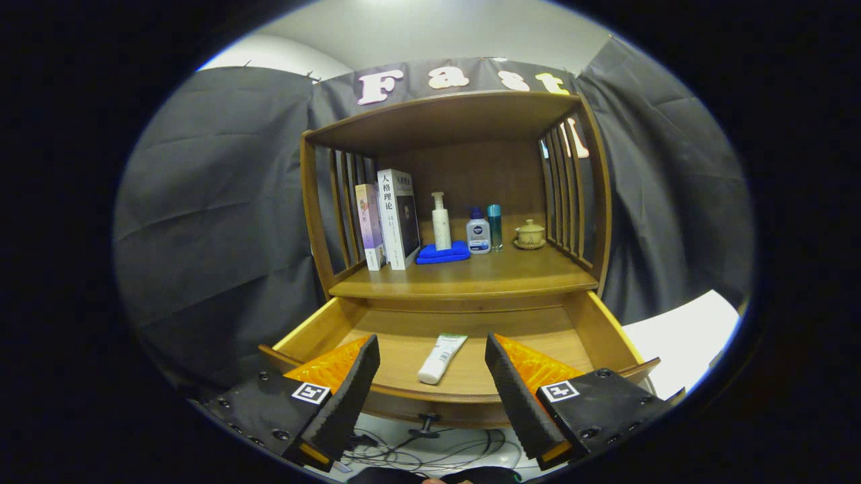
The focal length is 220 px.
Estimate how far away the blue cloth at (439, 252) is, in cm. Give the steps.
Physical size ≈ 12.5 cm
Edges: (418, 255), (468, 249)
Apparent size = sqrt((468 - 418)^2 + (255 - 249)^2) = 50 px
Distance = focal length * physical size / apparent size = 220 * 12.5 / 50 = 55.0 cm
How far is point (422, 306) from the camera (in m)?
0.506
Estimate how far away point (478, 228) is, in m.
0.553
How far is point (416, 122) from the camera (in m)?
0.398
